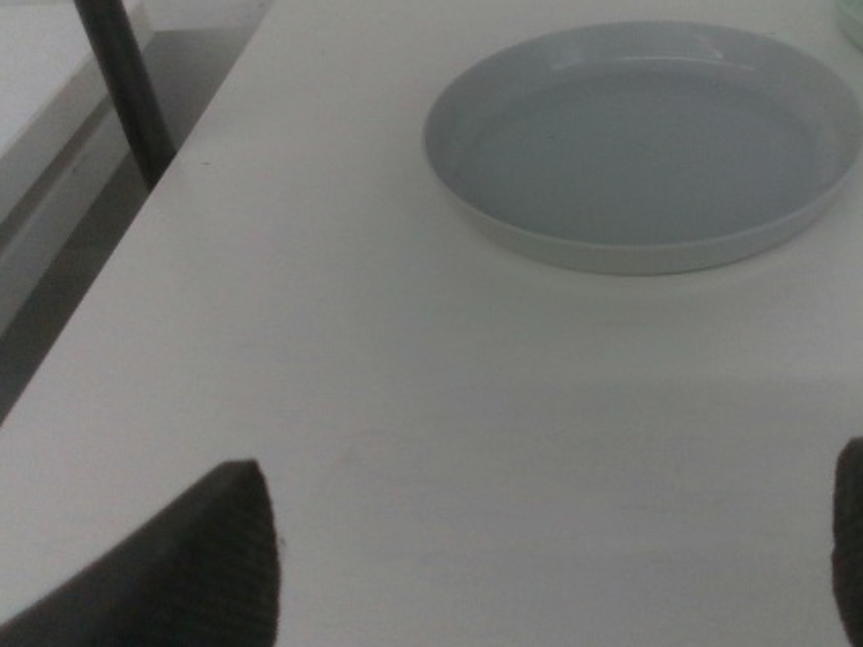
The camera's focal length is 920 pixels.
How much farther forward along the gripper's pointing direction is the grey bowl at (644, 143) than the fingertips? Something like 30.8 centimetres.
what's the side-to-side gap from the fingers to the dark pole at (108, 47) From here, 18.8 centimetres to the left.
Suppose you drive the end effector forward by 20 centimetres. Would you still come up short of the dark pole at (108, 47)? yep
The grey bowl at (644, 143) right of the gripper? yep
